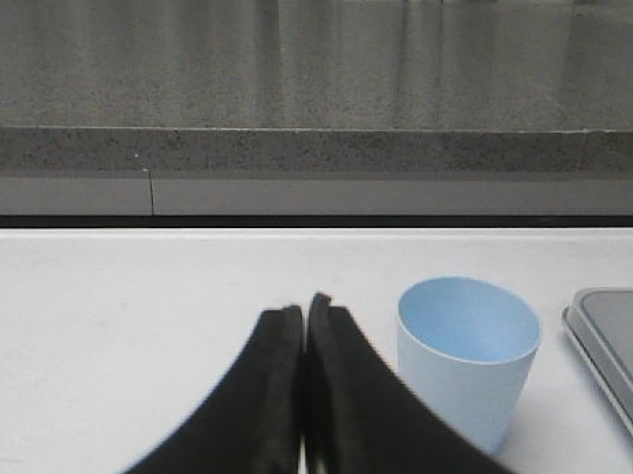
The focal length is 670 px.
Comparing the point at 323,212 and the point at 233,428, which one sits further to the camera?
the point at 323,212

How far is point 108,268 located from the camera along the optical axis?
0.54 m

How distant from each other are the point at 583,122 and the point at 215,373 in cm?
38.6

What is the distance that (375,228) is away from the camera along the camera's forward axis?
2.047 feet

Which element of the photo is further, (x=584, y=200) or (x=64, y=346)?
(x=584, y=200)

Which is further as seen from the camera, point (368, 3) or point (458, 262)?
point (368, 3)

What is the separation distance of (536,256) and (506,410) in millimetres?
246

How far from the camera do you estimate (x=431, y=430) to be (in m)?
0.08

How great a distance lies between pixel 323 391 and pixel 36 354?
15.75 inches

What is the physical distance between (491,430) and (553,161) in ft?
0.97

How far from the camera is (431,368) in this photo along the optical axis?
1.133ft

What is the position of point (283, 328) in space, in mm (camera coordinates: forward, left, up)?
(115, 6, -16)

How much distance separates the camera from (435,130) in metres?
0.56

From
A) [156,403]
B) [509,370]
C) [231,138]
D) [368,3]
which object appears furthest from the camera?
[368,3]

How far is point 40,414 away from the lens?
0.40 metres

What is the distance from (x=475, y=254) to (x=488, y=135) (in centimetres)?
10.2

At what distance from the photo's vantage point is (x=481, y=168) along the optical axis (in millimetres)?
583

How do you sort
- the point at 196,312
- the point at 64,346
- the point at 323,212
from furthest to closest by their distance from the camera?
the point at 323,212
the point at 196,312
the point at 64,346

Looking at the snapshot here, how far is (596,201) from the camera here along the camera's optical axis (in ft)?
2.06

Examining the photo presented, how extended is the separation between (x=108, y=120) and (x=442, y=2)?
741mm

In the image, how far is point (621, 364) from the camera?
1.329 ft

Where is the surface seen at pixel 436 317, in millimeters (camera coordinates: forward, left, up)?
(403, -71, -48)

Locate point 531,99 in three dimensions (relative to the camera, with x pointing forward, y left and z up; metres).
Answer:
(0.648, -0.207, 0.134)
